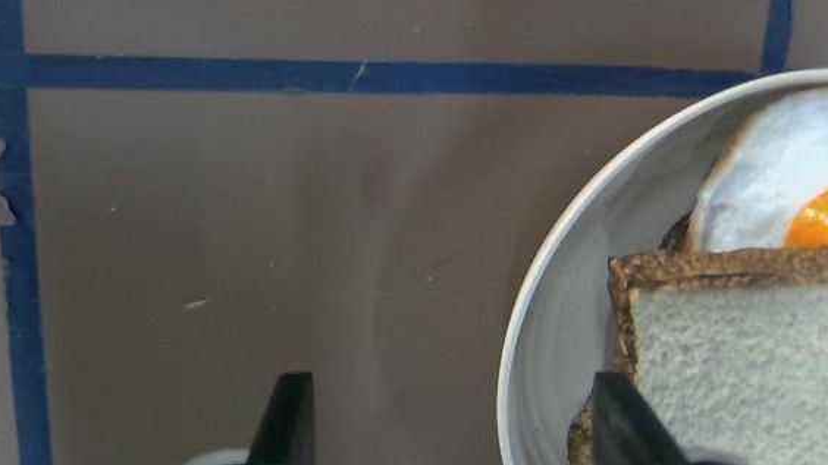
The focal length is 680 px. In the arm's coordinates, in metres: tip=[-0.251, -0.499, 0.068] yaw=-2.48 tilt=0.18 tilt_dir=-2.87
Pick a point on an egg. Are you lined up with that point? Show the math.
Egg: at (783, 187)
Spot straight below the gripper: (401, 298)
Offset right in the picture ~ 0.117 m
Offset up in the picture ~ 0.038 m
Picture right, in the arm's axes = (cos(yaw), sin(yaw)) = (cos(-2.48), sin(-2.48)) = (-0.789, -0.614)
Picture up, in the arm's axes = (-sin(yaw), cos(yaw)) = (0.614, -0.789)
Move = offset right * picture right + offset up * picture up = 0.117 * (-0.789, -0.614) + 0.038 * (0.614, -0.789) = (-0.069, -0.102) m
Target = tip + move = (-0.251, -0.499) + (-0.069, -0.102) = (-0.320, -0.601) m
Distance to move = sqrt((-0.069)**2 + (-0.102)**2) = 0.123 m
Lined up (within 0.02 m)? 0.123 >= 0.02, so no
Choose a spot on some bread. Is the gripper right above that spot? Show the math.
Bread: at (740, 343)
Spot straight below the gripper: (401, 298)
Offset right in the picture ~ 0.097 m
Offset up in the picture ~ -0.007 m
Picture right, in the arm's axes = (cos(yaw), sin(yaw)) = (cos(-2.48), sin(-2.48)) = (-0.789, -0.614)
Picture up, in the arm's axes = (-sin(yaw), cos(yaw)) = (0.614, -0.789)
Move = offset right * picture right + offset up * picture up = 0.097 * (-0.789, -0.614) + (-0.007) * (0.614, -0.789) = (-0.081, -0.054) m
Target = tip + move = (-0.251, -0.499) + (-0.081, -0.054) = (-0.332, -0.553) m
Distance to move = sqrt((-0.081)**2 + (-0.054)**2) = 0.097 m
Lined up (within 0.02 m)? 0.097 >= 0.02, so no
